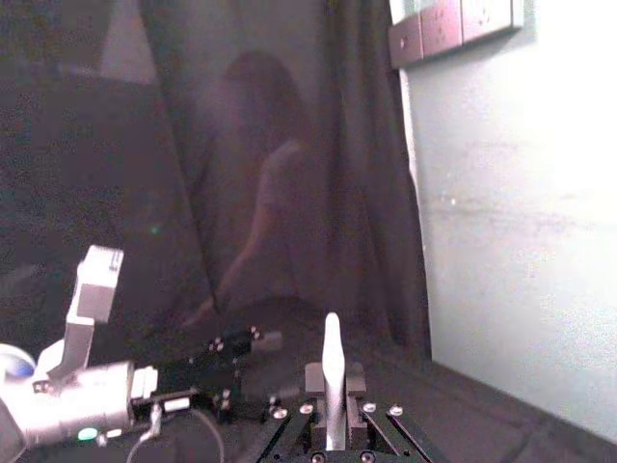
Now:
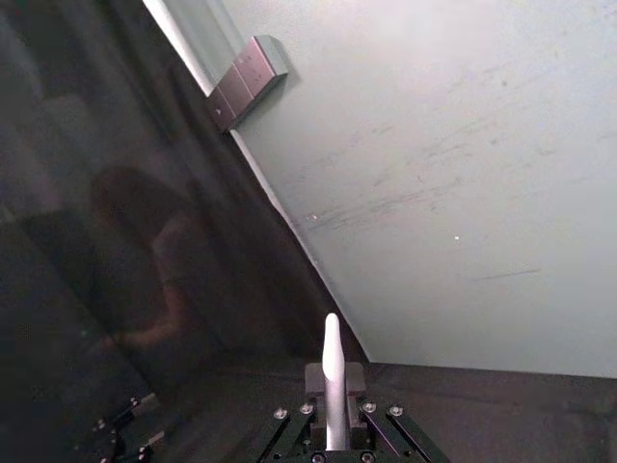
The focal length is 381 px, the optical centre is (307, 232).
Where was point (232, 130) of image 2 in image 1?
[402, 72]
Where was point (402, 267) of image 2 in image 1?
[537, 297]
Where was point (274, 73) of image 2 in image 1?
[510, 22]
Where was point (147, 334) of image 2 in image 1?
[231, 248]
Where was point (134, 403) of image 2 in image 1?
[255, 335]
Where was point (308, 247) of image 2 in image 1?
[423, 228]
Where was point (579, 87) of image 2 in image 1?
out of view
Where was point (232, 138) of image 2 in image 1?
[399, 80]
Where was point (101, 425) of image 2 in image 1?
[219, 346]
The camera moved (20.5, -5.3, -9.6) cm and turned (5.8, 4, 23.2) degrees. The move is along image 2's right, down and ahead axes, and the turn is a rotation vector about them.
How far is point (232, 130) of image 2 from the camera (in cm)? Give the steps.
In image 1: (402, 72)
Lens distortion: small
With the camera's turn undone = (402, 72) rotated by (-5.8, -4, -23.2) degrees = (312, 98)
Shift in x = 312 − 232 = 80 px
Pixels from centre = 312 − 307 = 5 px
Depth = (focal length × move right − pixels from centre × move ahead) / shift = (381 × 20.5 − 5 × (-9.6)) / 80 = (7810.5 − (-48)) / 80 = 7858.5 / 80 = 98.2 cm
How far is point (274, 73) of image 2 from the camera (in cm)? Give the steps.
In image 1: (510, 22)
Lens distortion: small
With the camera's turn undone = (510, 22) rotated by (-5.8, -4, -23.2) degrees = (385, 22)
Shift in x = 385 − 274 = 111 px
Pixels from centre = 385 − 307 = 78 px
Depth = (focal length × move right − pixels from centre × move ahead) / shift = (381 × 20.5 − 78 × (-9.6)) / 111 = (7810.5 − (-748.8)) / 111 = 8559.3 / 111 = 77.1 cm
